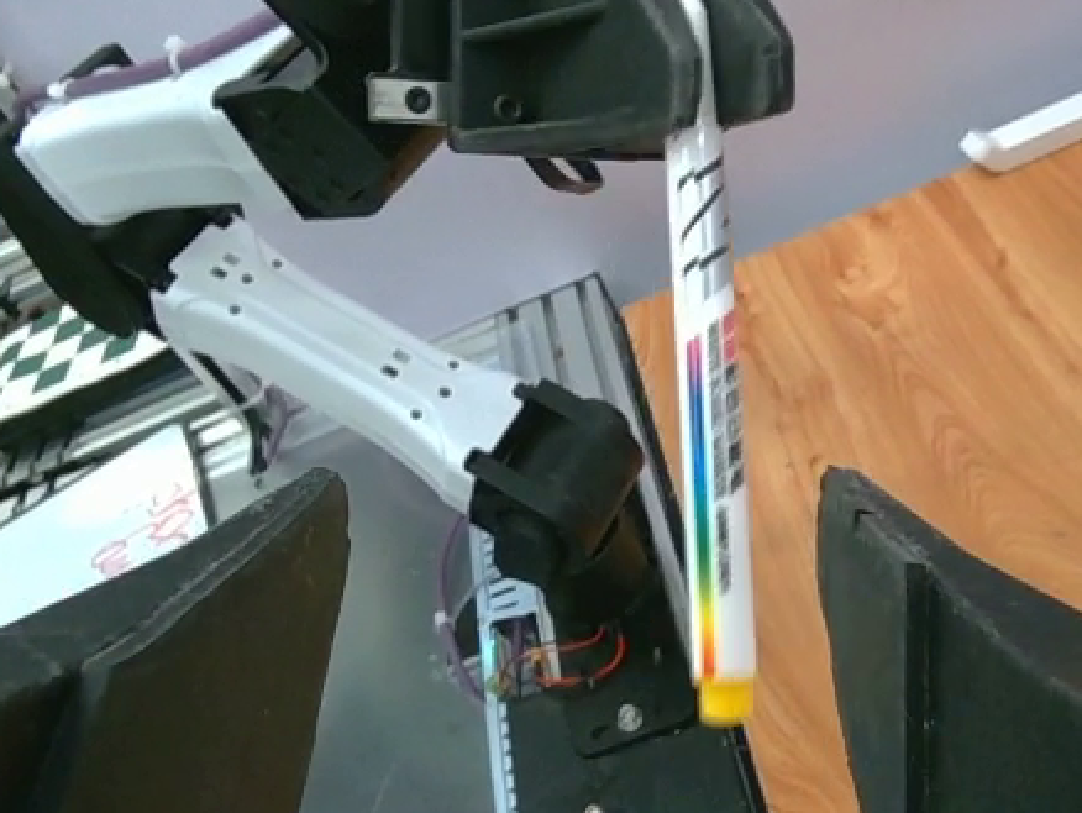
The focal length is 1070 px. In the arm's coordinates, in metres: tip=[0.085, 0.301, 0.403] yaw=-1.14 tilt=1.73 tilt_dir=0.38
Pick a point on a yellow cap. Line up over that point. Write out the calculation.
Yellow cap: at (725, 695)
Spot straight below the gripper: below the image
Error right in the image ≈ 0.007 m
Error up in the image ≈ -0.006 m, ignoring height (the point only appears above the landing spot because of the viewpoint)
Image right, in the arm's axes = (cos(yaw), sin(yaw)) = (cos(-1.14), sin(-1.14)) = (0.418, -0.909)
Image up, in the arm's axes = (-sin(yaw), cos(yaw)) = (0.909, 0.418)
Move = error right * image right + error up * image up = 0.007 * (0.418, -0.909) + (-0.006) * (0.909, 0.418) = (-0.003, -0.009) m
Goal = tip + move = (0.085, 0.301) + (-0.003, -0.009) = (0.082, 0.292) m
Distance to move = sqrt((-0.003)^2 + (-0.009)^2) = 0.009 m
Lined up already (within 0.02 m)? 0.009 < 0.02, so yes
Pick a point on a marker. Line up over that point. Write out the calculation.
Marker: at (702, 292)
Spot straight below the gripper: below the image
Error right in the image ≈ 0.019 m
Error up in the image ≈ 0.039 m
Image right, in the arm's axes = (cos(yaw), sin(yaw)) = (cos(-1.14), sin(-1.14)) = (0.418, -0.909)
Image up, in the arm's axes = (-sin(yaw), cos(yaw)) = (0.909, 0.418)
Move = error right * image right + error up * image up = 0.019 * (0.418, -0.909) + 0.039 * (0.909, 0.418) = (0.043, -0.001) m
Goal = tip + move = (0.085, 0.301) + (0.043, -0.001) = (0.128, 0.300) m
Distance to move = sqrt(0.043^2 + (-0.001)^2) = 0.043 m
Lined up already (within 0.02 m)? 0.043 >= 0.02, so no
